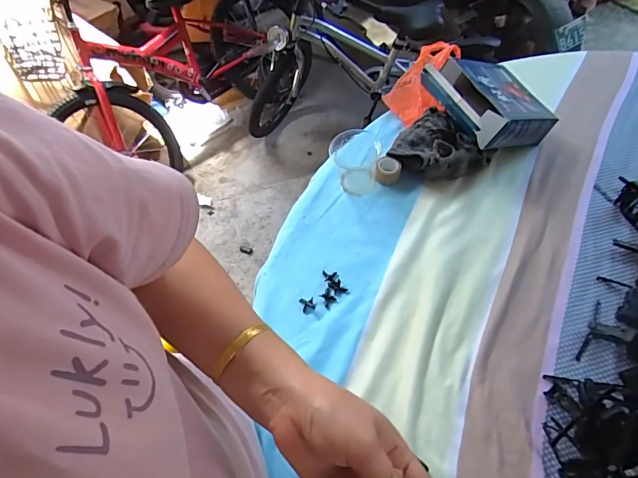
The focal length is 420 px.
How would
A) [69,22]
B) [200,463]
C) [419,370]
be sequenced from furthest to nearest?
[69,22], [419,370], [200,463]

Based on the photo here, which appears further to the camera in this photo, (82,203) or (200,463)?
(200,463)

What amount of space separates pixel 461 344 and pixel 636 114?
524mm

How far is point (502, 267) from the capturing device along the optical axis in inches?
21.56

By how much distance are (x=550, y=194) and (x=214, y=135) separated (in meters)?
1.695

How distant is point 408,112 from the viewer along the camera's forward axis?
0.698 m

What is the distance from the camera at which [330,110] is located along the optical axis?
2015 millimetres

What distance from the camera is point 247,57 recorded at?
6.247 ft

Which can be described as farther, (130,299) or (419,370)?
(419,370)

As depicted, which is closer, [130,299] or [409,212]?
[130,299]

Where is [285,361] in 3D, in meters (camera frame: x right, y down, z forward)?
(-0.023, 0.085, 0.289)

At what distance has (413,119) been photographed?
687mm

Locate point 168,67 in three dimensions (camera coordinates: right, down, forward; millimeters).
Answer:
(-621, -710, 1716)

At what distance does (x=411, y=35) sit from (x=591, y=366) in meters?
1.305

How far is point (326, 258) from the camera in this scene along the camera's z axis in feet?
1.877

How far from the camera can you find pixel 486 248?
0.561 m

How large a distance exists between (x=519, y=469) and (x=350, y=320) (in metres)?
0.234

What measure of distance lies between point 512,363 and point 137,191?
0.444 meters

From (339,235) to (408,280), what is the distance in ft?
0.383

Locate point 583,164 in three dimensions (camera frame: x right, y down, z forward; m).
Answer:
(0.405, -0.115, 0.637)

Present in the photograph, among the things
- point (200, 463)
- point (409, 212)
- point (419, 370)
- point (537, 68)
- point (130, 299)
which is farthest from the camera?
point (537, 68)

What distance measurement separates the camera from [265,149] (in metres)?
1.898

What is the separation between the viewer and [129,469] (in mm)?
177
